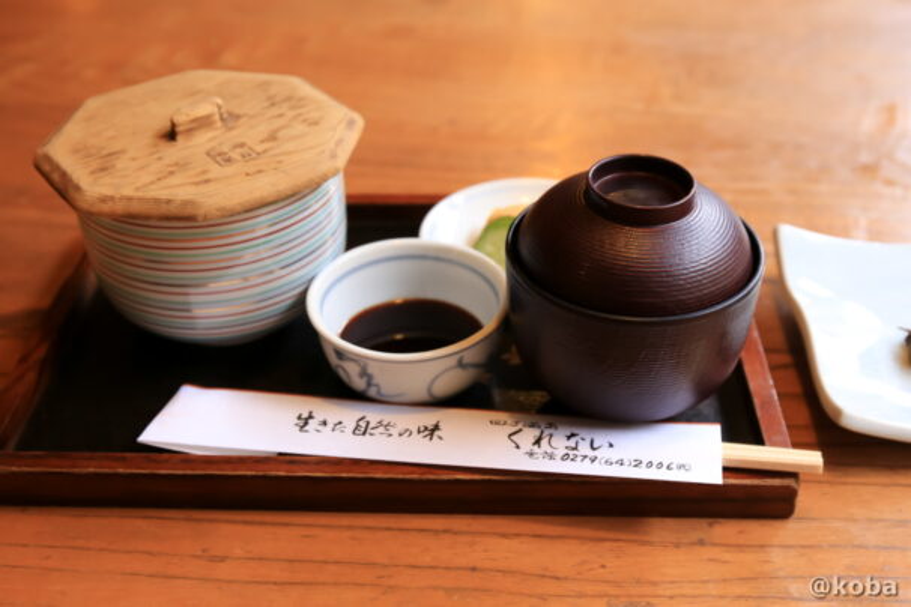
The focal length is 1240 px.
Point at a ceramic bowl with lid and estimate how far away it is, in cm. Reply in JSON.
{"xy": [206, 197], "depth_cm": 46.7}
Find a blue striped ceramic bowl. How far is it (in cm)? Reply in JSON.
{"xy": [218, 265], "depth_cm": 49.4}
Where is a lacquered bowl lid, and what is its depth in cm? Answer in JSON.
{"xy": [635, 239], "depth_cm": 43.4}
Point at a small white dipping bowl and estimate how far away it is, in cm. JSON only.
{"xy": [406, 283], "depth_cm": 53.6}
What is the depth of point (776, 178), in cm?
67.3
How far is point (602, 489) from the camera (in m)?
0.46
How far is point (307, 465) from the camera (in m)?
0.47
